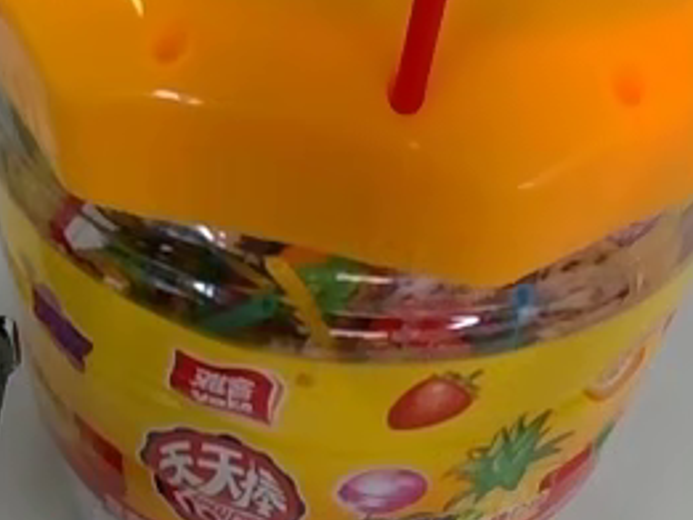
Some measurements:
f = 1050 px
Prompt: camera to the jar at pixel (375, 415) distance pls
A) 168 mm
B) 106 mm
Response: A

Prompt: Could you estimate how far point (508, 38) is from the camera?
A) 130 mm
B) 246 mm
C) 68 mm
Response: A

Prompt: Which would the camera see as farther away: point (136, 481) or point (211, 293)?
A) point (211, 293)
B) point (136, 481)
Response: B

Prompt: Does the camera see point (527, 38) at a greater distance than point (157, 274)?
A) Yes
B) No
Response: B

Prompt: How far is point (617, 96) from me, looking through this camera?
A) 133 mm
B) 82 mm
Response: A

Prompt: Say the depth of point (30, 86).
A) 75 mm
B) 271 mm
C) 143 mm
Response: C

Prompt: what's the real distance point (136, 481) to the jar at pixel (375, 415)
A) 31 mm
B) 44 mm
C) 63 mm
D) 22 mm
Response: C

